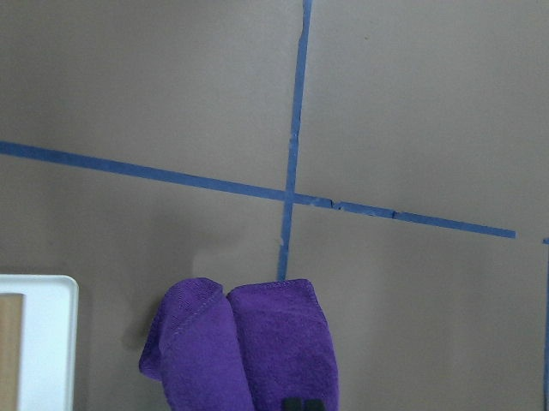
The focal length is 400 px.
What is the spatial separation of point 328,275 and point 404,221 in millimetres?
113

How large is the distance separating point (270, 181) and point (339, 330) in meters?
0.170

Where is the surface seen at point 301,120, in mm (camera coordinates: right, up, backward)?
(27, 89, -406)

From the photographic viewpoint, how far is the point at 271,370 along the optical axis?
0.265 meters

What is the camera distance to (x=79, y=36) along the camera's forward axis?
0.331m

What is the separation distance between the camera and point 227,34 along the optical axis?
381 mm

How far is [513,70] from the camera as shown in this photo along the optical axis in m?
0.531

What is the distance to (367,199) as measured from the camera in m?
0.433

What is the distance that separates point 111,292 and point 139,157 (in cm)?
11.7

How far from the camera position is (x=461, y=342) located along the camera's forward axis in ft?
1.557

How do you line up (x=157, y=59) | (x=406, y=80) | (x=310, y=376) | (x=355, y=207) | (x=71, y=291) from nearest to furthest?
(x=310, y=376), (x=71, y=291), (x=157, y=59), (x=355, y=207), (x=406, y=80)

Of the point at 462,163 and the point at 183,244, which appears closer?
the point at 183,244

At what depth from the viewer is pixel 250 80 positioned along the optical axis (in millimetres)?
387

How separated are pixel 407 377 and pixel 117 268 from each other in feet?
1.082

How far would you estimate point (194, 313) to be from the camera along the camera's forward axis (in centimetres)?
27.8

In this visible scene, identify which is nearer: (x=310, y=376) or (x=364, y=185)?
(x=310, y=376)

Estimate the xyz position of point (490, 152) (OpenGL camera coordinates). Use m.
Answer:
(0.273, 0.070, -0.506)

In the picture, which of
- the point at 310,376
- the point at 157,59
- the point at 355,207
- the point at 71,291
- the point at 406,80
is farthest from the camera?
the point at 406,80

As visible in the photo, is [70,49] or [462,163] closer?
[70,49]

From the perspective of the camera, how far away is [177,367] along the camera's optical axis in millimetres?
246

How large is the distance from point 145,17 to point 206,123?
10.5 cm

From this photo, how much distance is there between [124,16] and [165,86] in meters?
0.068

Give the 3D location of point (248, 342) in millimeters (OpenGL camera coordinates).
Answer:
(-18, -93, -276)
